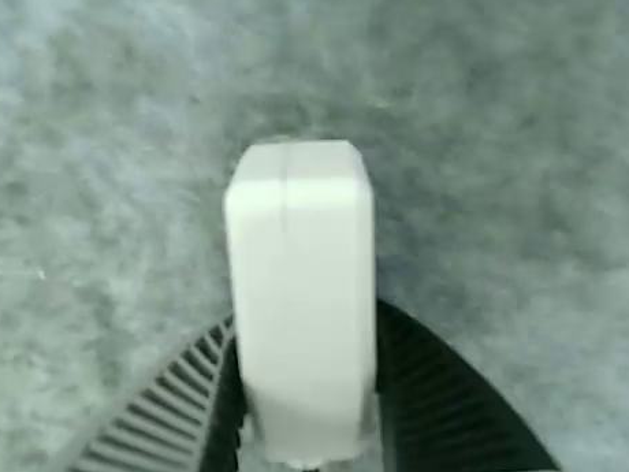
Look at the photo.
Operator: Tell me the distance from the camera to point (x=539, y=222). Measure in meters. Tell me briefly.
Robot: Around 0.117 m.
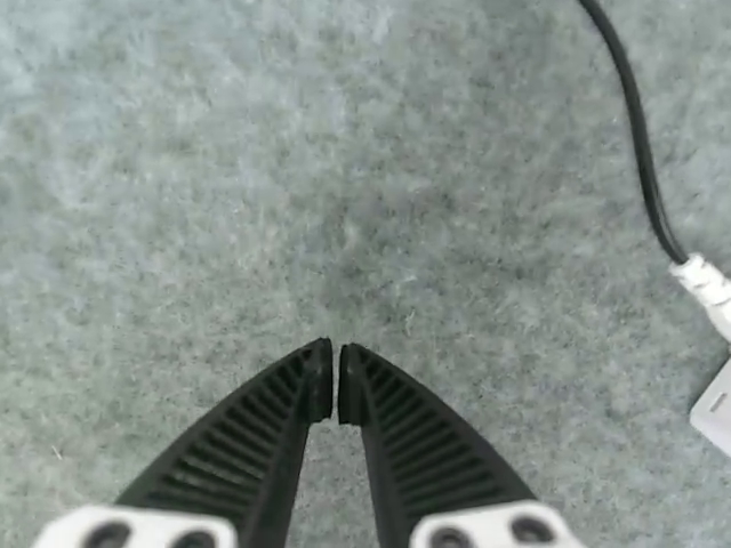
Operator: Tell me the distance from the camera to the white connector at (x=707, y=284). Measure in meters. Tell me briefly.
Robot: Around 0.135 m.
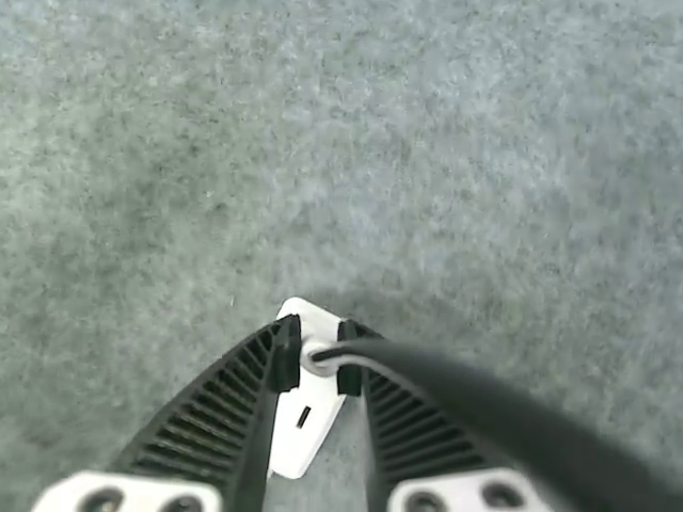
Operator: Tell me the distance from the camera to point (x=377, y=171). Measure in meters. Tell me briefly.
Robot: Around 0.180 m.
